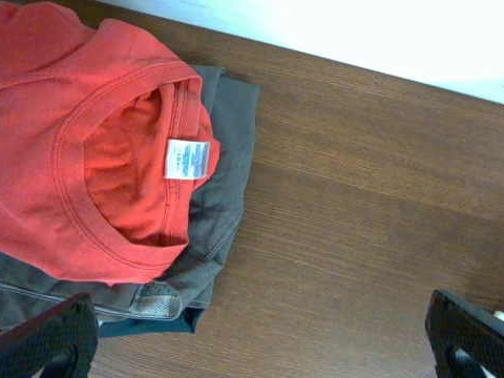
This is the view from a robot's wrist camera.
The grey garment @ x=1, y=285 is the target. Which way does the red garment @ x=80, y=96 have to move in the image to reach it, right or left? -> left
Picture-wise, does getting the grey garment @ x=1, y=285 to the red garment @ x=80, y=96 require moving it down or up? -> up
